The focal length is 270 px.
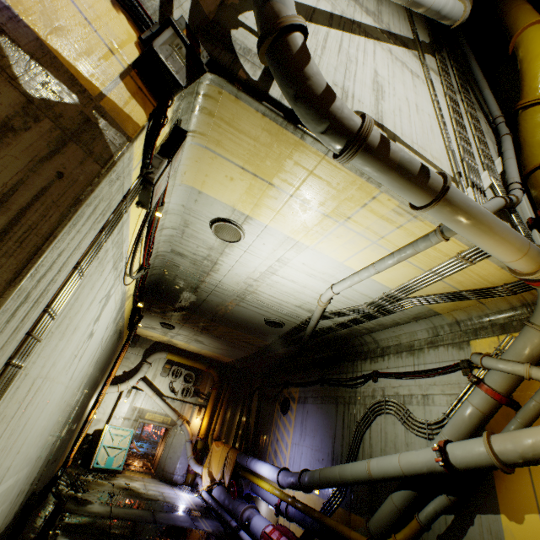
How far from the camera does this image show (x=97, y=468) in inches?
542

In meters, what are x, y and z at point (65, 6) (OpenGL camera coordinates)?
(-1.65, 2.13, -2.18)

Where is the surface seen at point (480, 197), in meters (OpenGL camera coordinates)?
(4.29, 1.47, -5.50)

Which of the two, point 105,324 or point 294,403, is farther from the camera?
point 294,403

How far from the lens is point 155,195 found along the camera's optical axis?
143 inches

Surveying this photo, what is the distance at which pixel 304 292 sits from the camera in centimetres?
818

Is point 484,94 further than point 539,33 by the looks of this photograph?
Yes

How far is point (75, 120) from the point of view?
217 centimetres

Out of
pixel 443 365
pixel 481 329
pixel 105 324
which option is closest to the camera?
pixel 105 324

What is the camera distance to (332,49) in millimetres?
5434

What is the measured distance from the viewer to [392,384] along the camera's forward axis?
335 inches

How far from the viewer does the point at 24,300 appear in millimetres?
1931

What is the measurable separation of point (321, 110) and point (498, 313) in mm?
6680

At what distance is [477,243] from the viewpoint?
4.40 m

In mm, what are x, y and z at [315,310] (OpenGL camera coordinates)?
(1456, -1269, -8547)

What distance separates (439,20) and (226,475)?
1928cm

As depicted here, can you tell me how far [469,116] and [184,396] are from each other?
19361mm

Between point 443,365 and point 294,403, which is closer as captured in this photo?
point 443,365

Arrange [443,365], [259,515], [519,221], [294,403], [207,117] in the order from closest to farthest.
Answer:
[207,117] → [519,221] → [443,365] → [259,515] → [294,403]

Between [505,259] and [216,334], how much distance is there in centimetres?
1213

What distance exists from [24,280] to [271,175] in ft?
12.7

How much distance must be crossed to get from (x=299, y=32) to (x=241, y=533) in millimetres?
13723

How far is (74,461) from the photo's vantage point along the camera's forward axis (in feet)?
45.0
